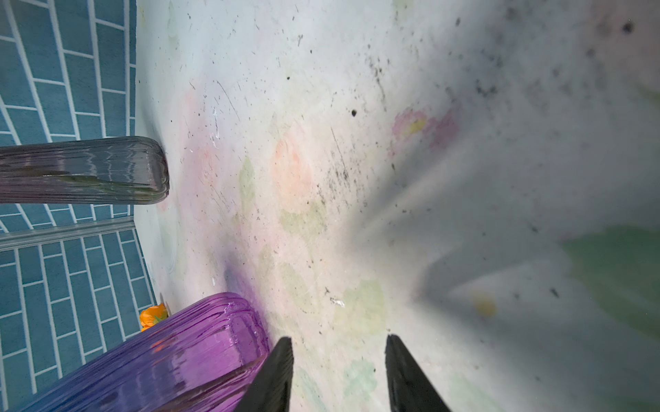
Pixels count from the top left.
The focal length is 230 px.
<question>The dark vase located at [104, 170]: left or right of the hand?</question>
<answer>Left.</answer>
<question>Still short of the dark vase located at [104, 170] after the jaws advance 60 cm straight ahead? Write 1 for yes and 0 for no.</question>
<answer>0</answer>
